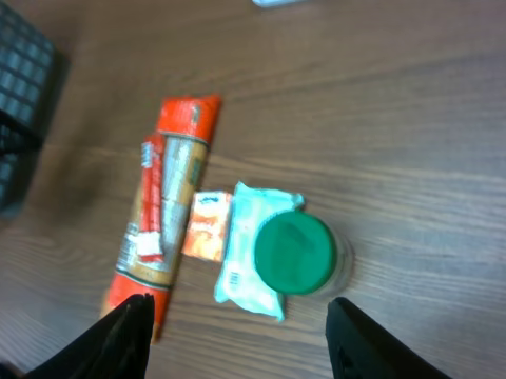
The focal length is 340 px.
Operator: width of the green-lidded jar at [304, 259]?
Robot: roughly 6.1 cm
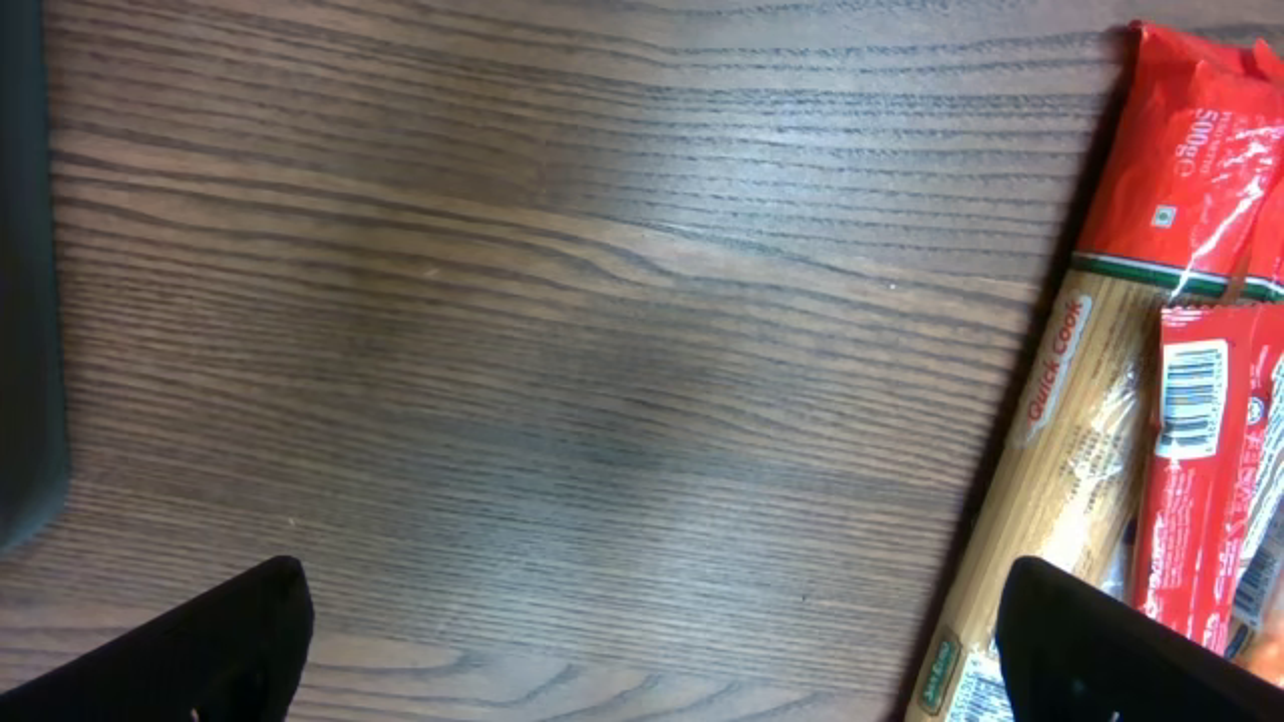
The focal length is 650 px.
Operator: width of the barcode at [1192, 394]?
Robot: roughly 1.6 cm
